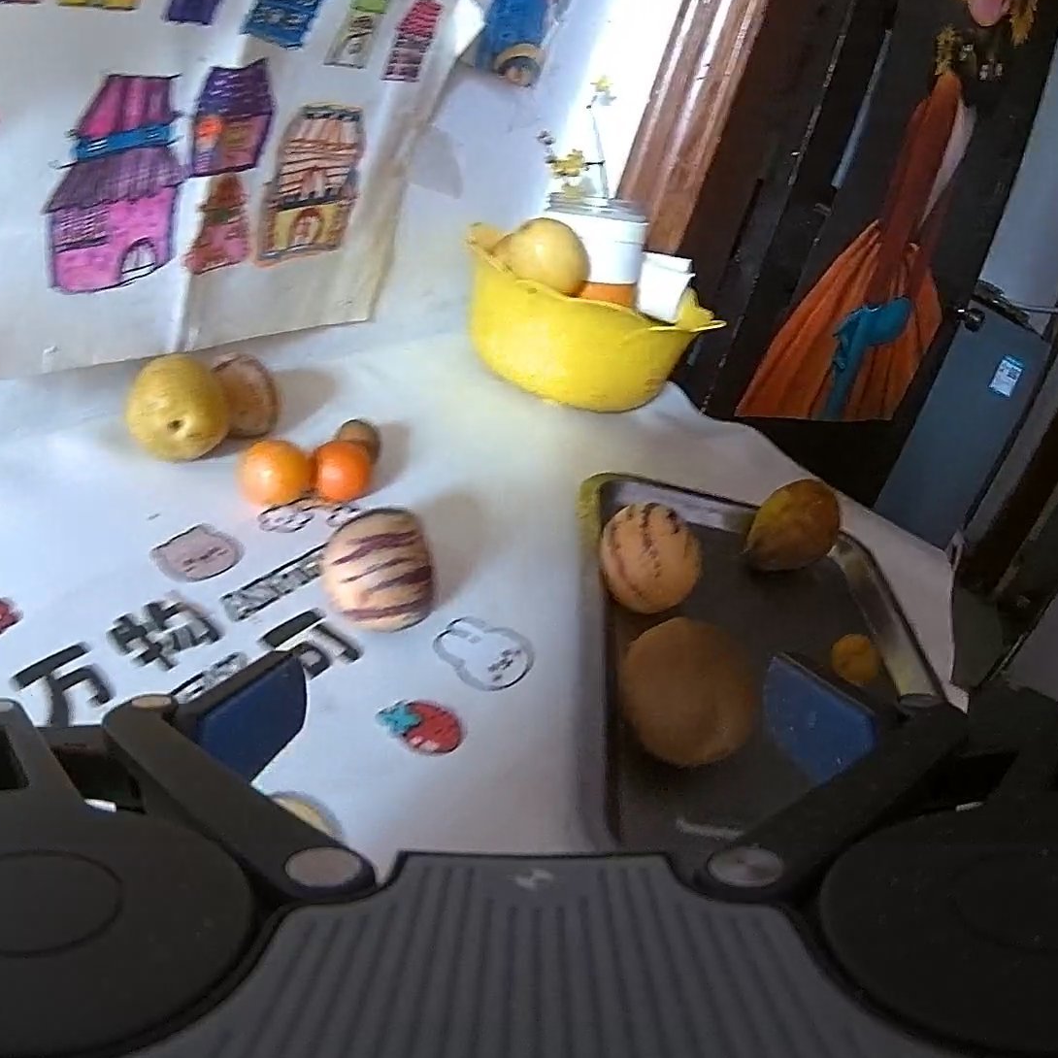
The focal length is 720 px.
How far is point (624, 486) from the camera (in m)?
0.459
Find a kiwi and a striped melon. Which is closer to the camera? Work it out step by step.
Kiwi: pixel (686, 690), depth ≈ 26.2 cm
Striped melon: pixel (650, 556), depth ≈ 34.0 cm
Compare the depths: 26.2 < 34.0
Answer: kiwi
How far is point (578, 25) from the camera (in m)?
0.554
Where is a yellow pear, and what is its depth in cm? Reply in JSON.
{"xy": [177, 406], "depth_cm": 31.2}
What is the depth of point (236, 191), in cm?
35.8
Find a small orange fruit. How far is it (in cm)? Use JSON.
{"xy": [856, 658], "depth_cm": 33.7}
